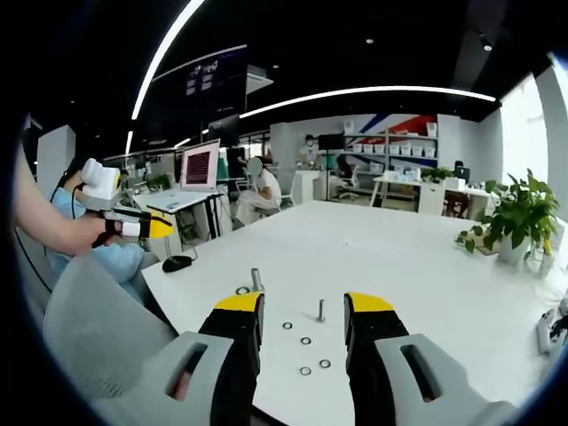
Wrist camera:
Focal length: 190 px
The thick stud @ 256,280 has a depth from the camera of 0.4 meters.
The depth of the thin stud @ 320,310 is 0.3 meters.
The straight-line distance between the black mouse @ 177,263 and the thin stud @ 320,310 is 0.5 meters.
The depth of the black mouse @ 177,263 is 0.5 meters.
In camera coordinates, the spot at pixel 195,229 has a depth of 2.4 meters.
